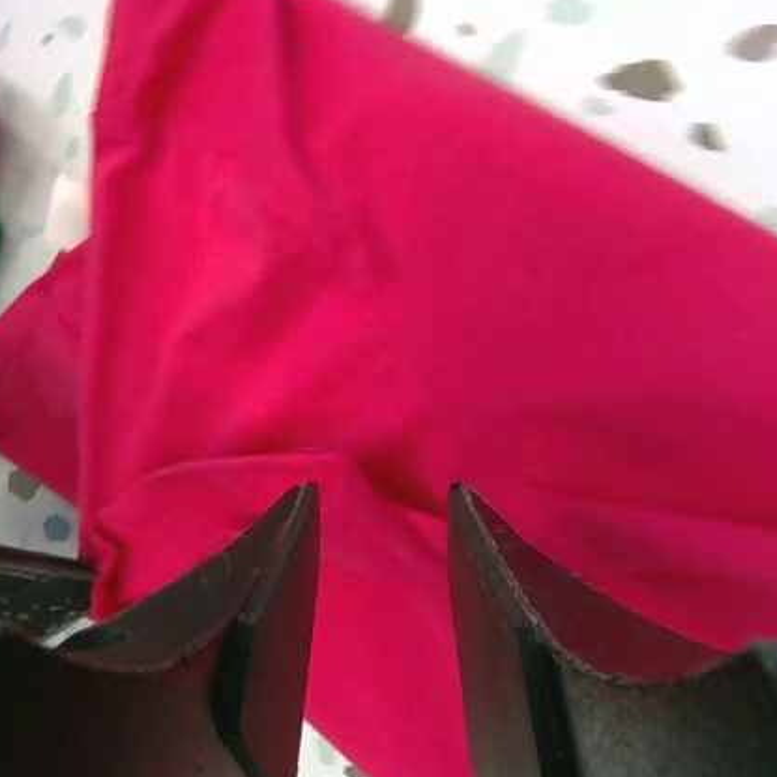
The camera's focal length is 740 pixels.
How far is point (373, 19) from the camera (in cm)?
22.9
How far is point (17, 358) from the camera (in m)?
0.283
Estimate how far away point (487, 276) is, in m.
0.210
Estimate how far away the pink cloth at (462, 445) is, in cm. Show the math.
Physical span ~ 20.5 cm
Edges: (312, 717), (624, 156)
Span in pixels = sqrt((624 - 312)**2 + (717 - 156)**2) = 642 px
Depth = focal length * physical span / span in pixels = 740 * 20.5 / 642 = 23.6 cm
